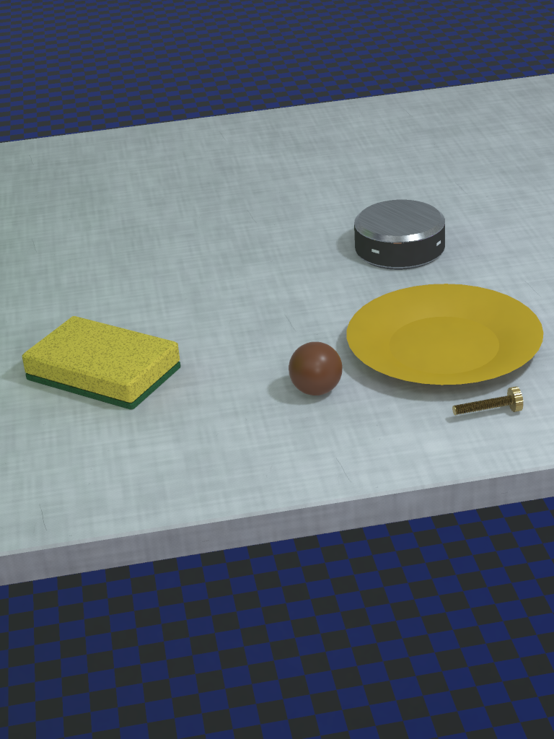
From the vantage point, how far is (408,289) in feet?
3.762

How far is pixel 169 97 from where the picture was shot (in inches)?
132.90

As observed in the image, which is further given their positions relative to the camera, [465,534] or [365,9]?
[365,9]

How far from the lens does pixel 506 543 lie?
5.985ft

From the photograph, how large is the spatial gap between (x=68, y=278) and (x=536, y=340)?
450mm

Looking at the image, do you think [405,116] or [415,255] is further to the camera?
[405,116]

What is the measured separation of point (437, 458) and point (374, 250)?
0.988ft

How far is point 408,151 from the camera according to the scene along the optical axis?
144.2 centimetres

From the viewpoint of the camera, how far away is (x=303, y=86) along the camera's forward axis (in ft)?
11.103

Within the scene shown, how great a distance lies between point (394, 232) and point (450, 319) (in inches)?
4.70

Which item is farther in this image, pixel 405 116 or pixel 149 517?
pixel 405 116

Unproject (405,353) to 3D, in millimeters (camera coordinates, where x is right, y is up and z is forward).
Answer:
(106, 13, 1083)

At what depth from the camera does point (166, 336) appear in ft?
3.734

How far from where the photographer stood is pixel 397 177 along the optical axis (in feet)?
4.547

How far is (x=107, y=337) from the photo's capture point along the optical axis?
3.588 ft

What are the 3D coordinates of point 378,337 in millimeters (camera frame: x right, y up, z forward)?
(85, 27, 1098)

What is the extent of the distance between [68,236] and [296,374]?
1.289ft
